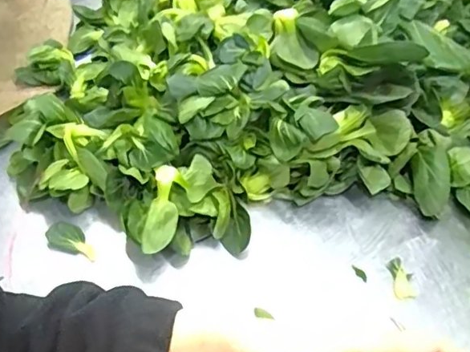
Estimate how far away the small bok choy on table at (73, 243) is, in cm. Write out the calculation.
Edge pixels: (45, 233), (93, 249)
Real size ≈ 6.7 cm
Size in pixels = √((93 − 45)² + (249 − 233)²) = 51 px
Focal length ≈ 530 px
Depth = focal length × real size ÷ size in pixels = 530 × 6.7 ÷ 51 = 69.6 cm
